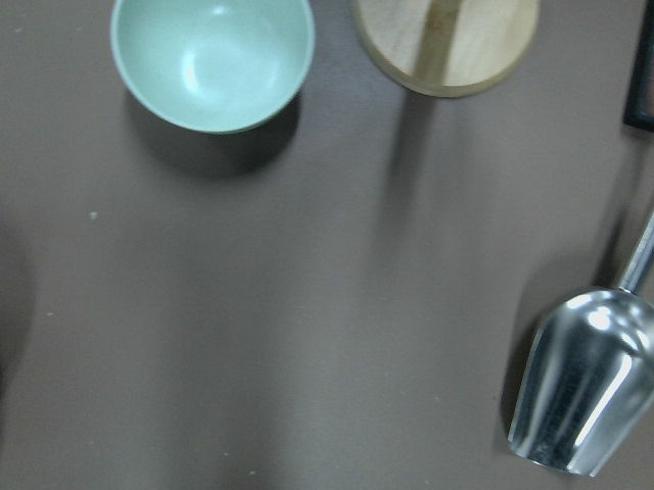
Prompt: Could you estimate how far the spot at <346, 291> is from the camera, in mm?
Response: approx. 367 millimeters

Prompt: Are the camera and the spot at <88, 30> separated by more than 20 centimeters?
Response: yes

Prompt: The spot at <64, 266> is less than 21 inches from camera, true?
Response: yes

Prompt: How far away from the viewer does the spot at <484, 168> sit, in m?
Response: approx. 0.375 meters

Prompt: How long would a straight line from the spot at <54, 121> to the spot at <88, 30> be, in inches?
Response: approx. 3.0 inches

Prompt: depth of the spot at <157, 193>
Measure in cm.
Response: approx. 36.4 centimeters

